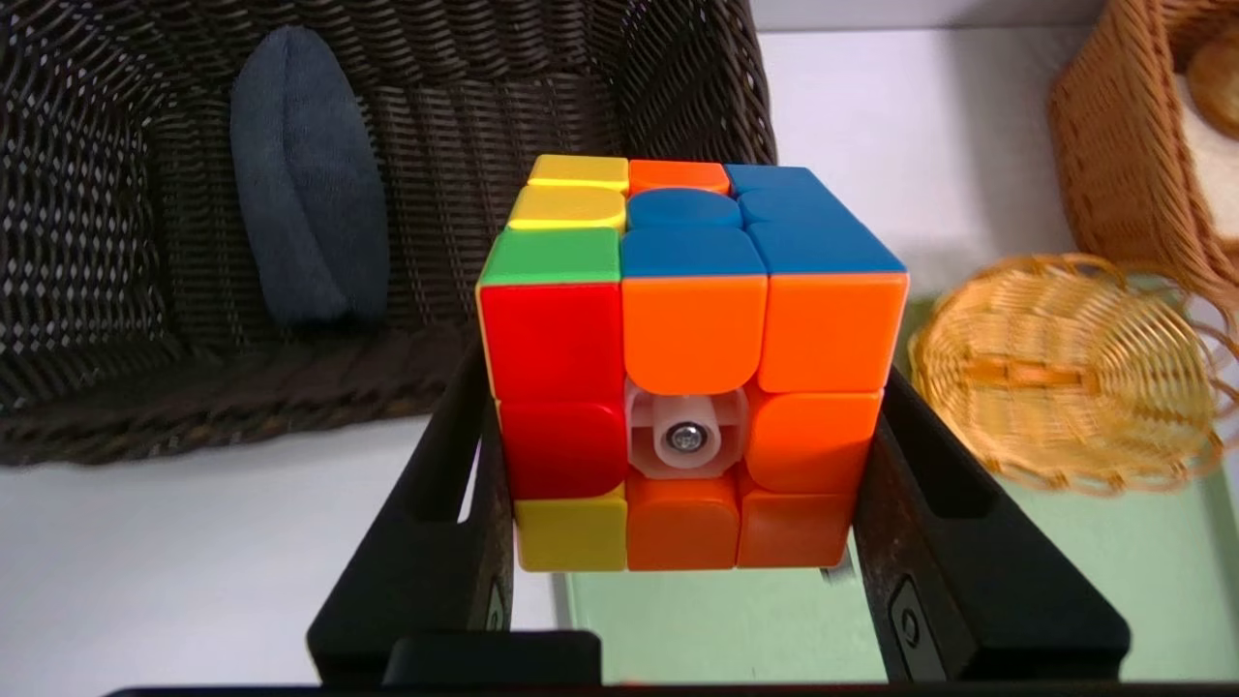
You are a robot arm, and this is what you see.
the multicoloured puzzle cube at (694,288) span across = 6 centimeters
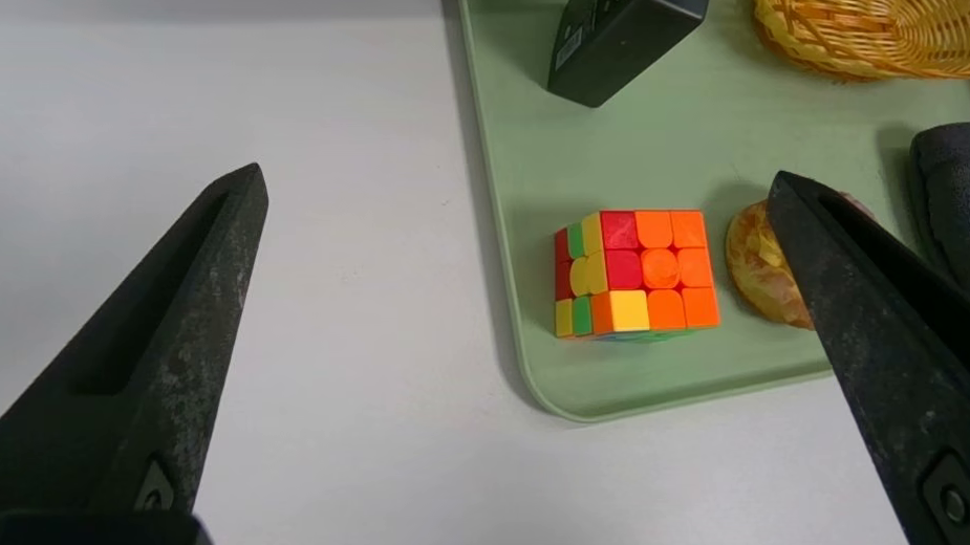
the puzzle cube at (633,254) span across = 7 centimeters
